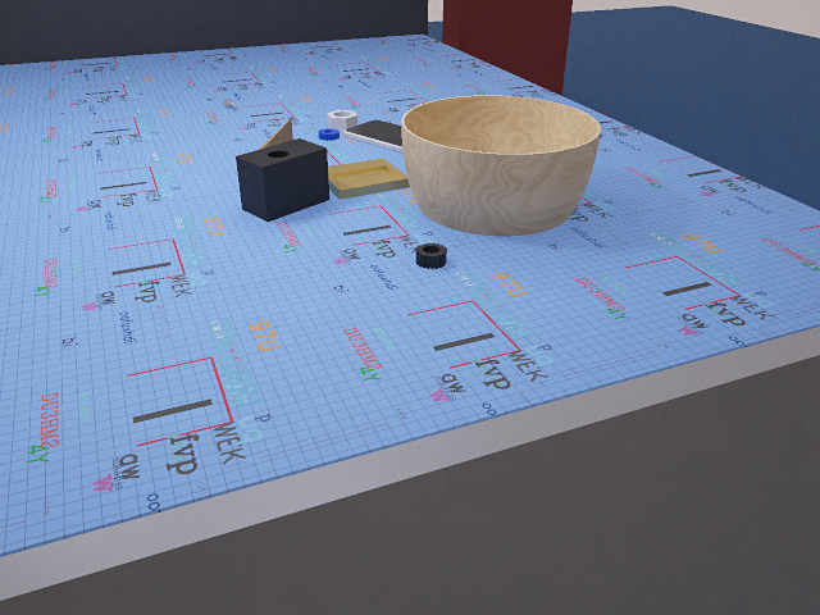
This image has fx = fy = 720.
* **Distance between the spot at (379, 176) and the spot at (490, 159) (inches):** 8.4
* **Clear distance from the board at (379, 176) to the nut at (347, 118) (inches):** 5.7
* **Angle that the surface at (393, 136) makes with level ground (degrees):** 0
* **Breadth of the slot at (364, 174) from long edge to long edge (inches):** 1.5
